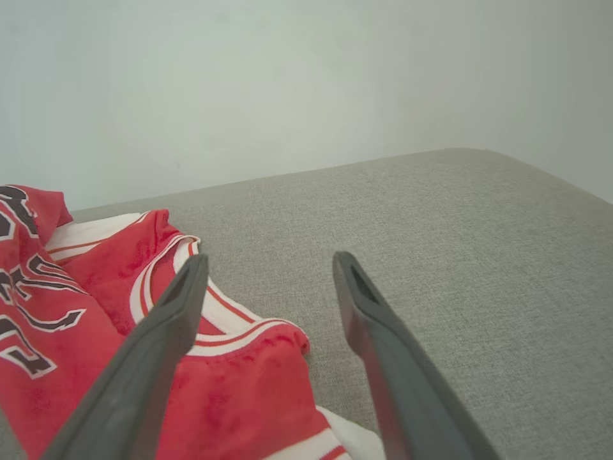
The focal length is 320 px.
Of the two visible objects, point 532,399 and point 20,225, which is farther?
point 20,225

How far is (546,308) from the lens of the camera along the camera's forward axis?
0.644 feet

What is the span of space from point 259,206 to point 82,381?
0.756ft

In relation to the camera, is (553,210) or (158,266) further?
(553,210)

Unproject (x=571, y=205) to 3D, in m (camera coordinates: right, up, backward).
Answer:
(0.244, 0.022, -0.302)

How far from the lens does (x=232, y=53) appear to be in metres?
0.507

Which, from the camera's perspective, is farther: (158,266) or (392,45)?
(392,45)

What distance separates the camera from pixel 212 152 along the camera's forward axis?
0.570m

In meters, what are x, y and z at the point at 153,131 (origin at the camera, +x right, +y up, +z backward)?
(-0.266, 0.171, -0.539)

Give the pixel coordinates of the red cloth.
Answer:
(32, 306)

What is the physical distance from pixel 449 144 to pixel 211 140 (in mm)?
446

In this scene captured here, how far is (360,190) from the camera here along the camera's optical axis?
35.4 cm

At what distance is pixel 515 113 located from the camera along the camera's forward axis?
2.025 ft

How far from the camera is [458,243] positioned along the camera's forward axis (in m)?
0.255

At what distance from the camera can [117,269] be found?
0.791 ft

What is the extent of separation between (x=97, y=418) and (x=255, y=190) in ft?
1.139

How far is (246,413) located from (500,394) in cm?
12.6

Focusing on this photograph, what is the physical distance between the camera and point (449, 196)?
12.80 inches
